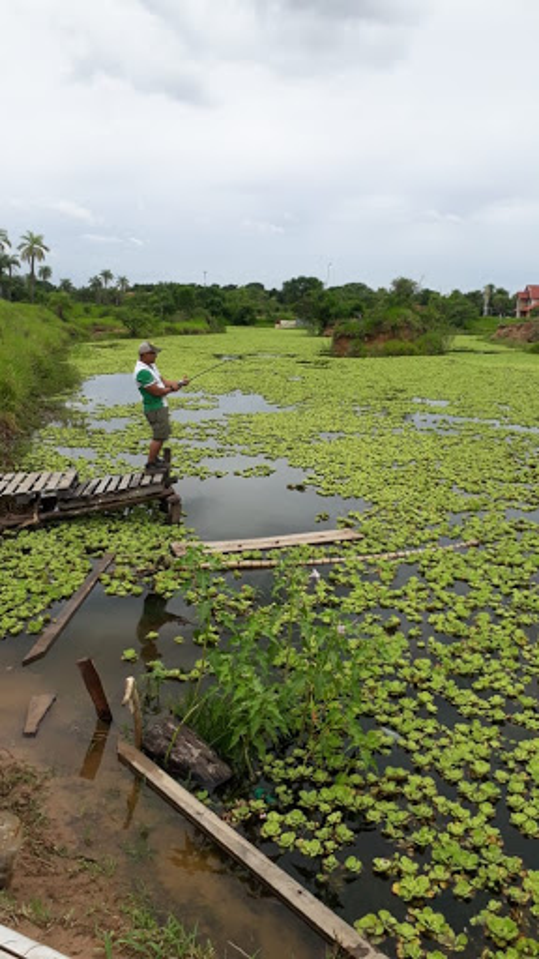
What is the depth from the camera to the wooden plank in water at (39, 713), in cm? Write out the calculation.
Edges: (47, 693), (24, 736)
True span across the line of sight ≈ 34.2 cm
Span in pixels = sqrt((47 - 24)^2 + (736 - 693)^2) = 49 px
Focal length ≈ 600 px
Distance from the camera = focal length * true span / span in pixels = 600 * 34.2 / 49 = 418.8 cm
